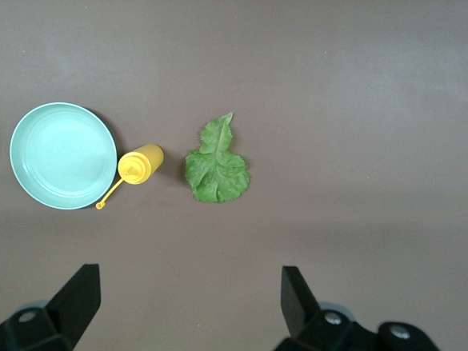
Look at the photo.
Tap the yellow squeeze bottle at pixel <138, 163> on its side farthest from the leaf. Does it scoot left or right as the camera sees it?
right

Which way does the yellow squeeze bottle at pixel <138, 163> slide in the picture if it's pulled toward the leaf, right or left?
right

